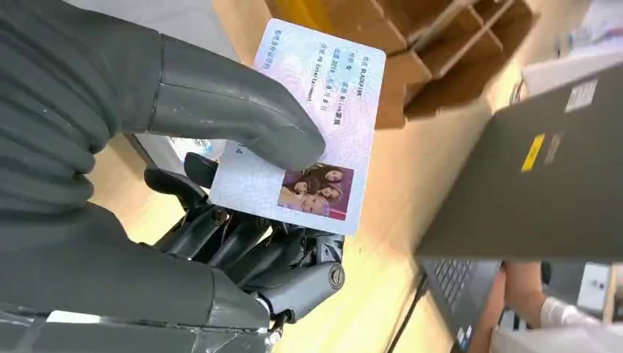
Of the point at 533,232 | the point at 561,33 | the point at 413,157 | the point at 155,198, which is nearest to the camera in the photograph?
the point at 155,198

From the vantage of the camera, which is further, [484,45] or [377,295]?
[377,295]

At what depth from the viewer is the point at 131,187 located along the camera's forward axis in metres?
0.22

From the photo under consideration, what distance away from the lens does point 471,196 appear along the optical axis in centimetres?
44.0

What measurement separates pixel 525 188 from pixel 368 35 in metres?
0.29

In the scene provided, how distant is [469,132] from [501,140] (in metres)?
0.05

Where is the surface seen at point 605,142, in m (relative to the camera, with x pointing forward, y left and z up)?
(0.350, -0.325, 0.041)

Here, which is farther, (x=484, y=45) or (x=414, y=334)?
(x=414, y=334)

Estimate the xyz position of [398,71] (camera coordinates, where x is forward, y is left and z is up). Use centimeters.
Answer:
(22.6, -6.2, 7.6)

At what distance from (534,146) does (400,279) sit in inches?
10.10

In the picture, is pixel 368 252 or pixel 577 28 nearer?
pixel 368 252

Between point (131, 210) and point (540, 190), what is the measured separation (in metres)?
0.41

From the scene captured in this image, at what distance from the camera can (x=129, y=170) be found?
21.7 cm

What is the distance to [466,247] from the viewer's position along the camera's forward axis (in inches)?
14.66

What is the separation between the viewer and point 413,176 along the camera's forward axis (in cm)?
42.9

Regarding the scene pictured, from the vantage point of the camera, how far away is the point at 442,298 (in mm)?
475

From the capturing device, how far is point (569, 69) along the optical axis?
25.55 inches

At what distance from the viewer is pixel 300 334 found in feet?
1.00

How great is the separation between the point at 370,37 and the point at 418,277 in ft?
1.12

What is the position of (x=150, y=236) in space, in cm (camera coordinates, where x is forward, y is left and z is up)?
(22.6, 11.6, -4.1)

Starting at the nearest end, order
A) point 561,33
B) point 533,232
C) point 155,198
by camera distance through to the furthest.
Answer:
point 155,198, point 533,232, point 561,33

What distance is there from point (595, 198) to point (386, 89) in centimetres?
24.3

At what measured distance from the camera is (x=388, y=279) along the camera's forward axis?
1.304 feet
